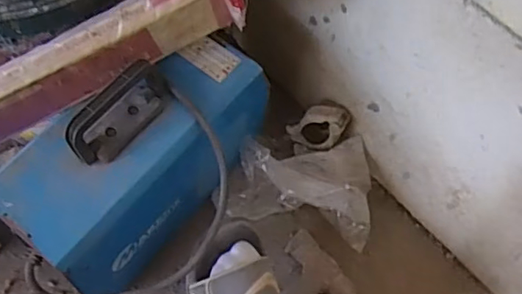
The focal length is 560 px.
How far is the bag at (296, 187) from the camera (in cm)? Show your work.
Opposite edges: (229, 186), (371, 186)
Actual size ≈ 19.7 cm
Size in pixels = 371 − 229 = 142 px
Distance from the camera = focal length × actual size ÷ size in pixels = 560 × 19.7 ÷ 142 = 77.7 cm
